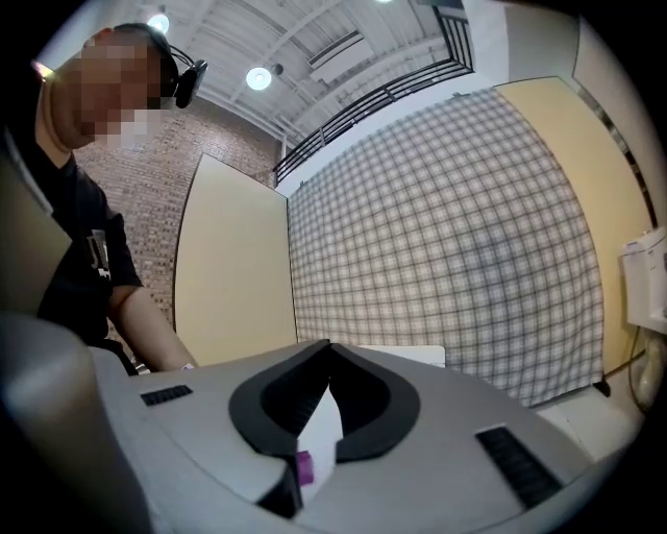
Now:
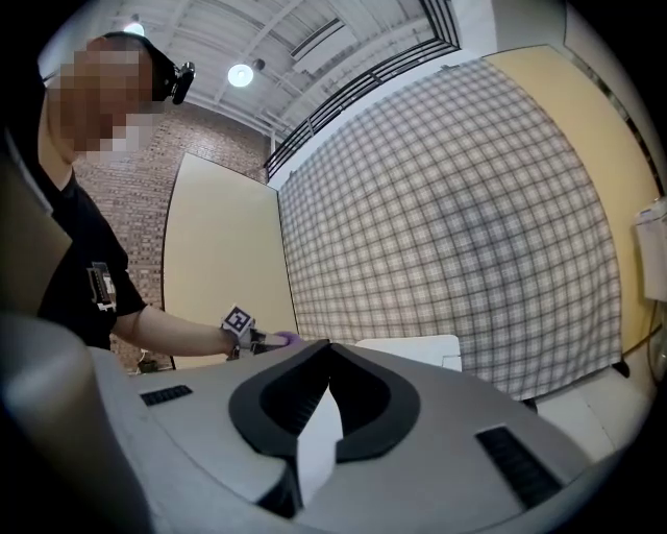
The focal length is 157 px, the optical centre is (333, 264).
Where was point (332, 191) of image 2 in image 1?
[341, 205]
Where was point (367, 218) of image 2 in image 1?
[371, 235]
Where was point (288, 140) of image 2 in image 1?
[299, 147]
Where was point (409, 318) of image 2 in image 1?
[403, 329]
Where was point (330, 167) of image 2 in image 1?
[341, 182]
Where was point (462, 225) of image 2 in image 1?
[456, 249]
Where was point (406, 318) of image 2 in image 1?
[401, 329]
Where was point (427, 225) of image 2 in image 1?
[425, 246]
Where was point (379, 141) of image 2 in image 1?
[389, 163]
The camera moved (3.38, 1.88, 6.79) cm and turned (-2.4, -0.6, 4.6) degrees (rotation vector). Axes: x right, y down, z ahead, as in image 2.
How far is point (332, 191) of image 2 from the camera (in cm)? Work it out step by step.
Same point in image 1: (341, 205)
Lens distortion: small
With the camera's turn undone = (341, 205) rotated by (2.4, 0.6, -4.6) degrees = (338, 197)
Shift in x = 338 − 332 = 6 px, too small to triangulate
Estimated depth ≈ 93.3 cm
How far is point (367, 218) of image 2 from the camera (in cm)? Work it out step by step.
Same point in image 1: (371, 235)
Lens distortion: small
With the camera's turn undone = (371, 235) rotated by (2.4, 0.6, -4.6) degrees = (370, 225)
Shift in y = 225 − 218 = 7 px, too small to triangulate
Estimated depth ≈ 78.6 cm
